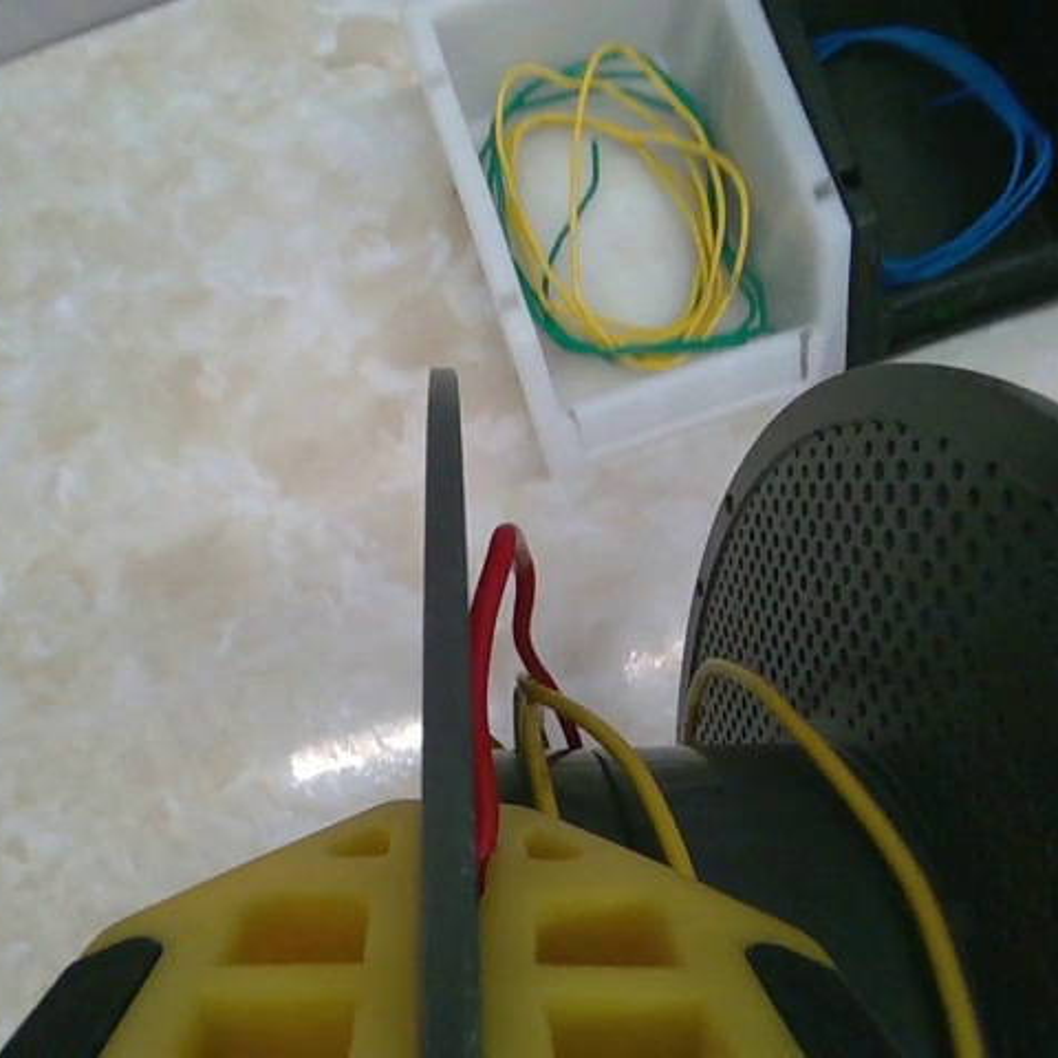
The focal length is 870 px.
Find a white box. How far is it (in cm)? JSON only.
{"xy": [589, 406], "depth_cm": 33.1}
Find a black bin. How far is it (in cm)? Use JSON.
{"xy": [918, 166], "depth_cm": 36.5}
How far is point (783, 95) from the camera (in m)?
0.300
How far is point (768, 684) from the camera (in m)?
0.153
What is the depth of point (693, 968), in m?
0.062
